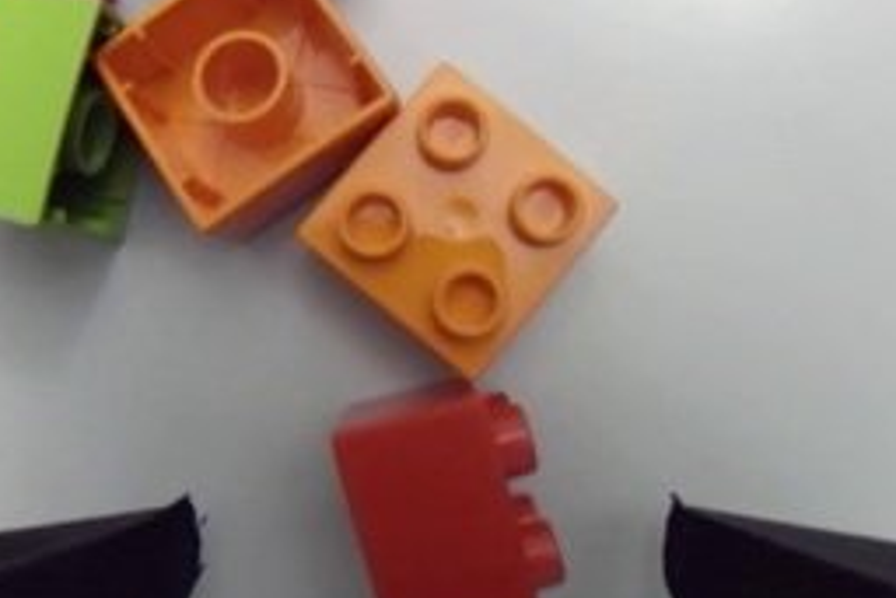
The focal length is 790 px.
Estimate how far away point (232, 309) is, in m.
0.123
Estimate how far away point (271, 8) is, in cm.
10.9
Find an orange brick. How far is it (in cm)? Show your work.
Location: (456, 222)
Edges: (368, 145), (545, 293)
Apparent span = √((545 − 368)² + (293 − 145)²) = 231 px
Physical span ≈ 3.1 cm
Distance = focal length × physical span / apparent span = 790 × 3.1 / 231 = 10.6 cm
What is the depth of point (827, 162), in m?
0.125
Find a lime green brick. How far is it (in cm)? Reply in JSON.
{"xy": [29, 166], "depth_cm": 9.1}
